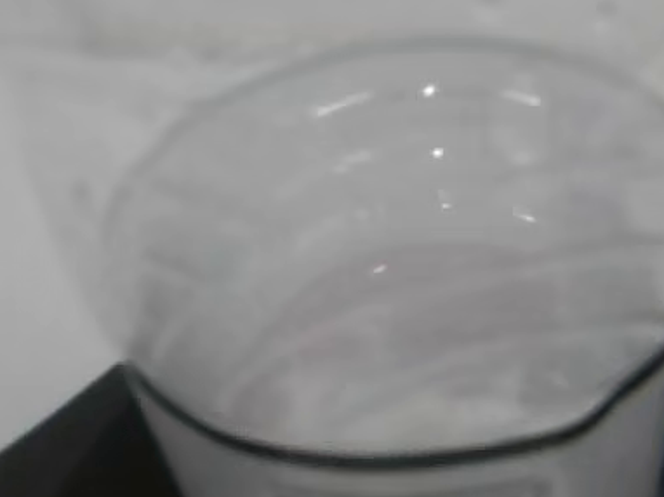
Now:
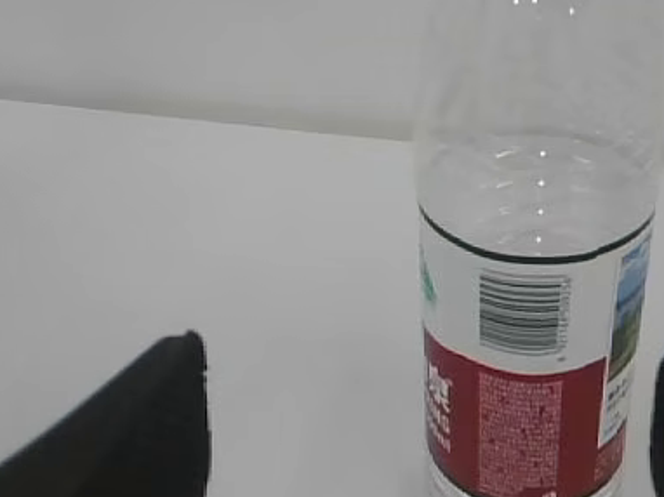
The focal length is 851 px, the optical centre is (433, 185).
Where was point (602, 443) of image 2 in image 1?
out of view
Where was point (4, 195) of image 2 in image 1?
out of view
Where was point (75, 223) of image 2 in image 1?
out of view
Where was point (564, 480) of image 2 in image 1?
out of view
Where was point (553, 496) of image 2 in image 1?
out of view
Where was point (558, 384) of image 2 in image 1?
out of view
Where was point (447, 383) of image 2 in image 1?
out of view
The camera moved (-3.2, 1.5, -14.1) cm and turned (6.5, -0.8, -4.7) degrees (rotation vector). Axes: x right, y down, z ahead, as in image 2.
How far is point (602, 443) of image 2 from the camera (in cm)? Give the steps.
In image 1: out of view, so can't triangulate
Depth ≈ 23.6 cm
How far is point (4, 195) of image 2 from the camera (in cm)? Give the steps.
In image 1: out of view, so can't triangulate
Depth ≈ 46.0 cm
